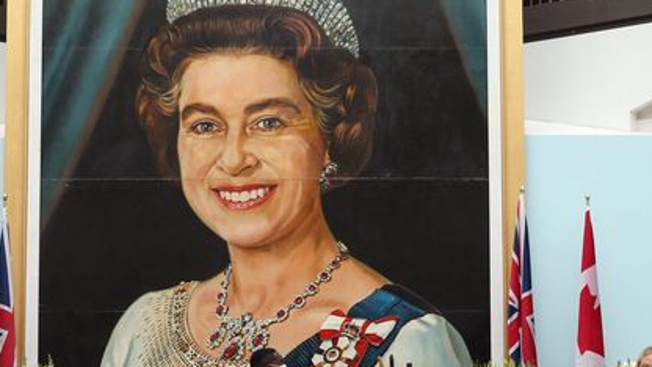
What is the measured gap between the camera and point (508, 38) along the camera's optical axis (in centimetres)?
1503

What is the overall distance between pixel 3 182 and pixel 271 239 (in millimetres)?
2404

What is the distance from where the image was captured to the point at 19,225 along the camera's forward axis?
14.7 m

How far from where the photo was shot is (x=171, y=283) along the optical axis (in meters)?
14.8

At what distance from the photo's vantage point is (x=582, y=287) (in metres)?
14.8

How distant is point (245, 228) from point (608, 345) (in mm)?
3367

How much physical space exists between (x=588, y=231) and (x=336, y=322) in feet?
7.59

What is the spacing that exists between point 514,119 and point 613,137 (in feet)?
3.22

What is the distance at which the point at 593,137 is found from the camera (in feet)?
50.2

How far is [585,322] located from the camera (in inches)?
575

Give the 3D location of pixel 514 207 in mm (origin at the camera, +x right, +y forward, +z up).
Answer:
(1643, 14940, -212)

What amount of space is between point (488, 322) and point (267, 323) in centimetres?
191

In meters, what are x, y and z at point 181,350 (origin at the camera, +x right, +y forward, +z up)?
(-1.25, 14.65, -1.44)

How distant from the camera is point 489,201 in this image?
14.9 m

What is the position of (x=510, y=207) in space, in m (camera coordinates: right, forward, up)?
(1.60, 14.92, -0.21)

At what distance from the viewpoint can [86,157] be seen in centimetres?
1489

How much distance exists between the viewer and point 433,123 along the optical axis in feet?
49.3

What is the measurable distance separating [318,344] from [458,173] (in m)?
1.94
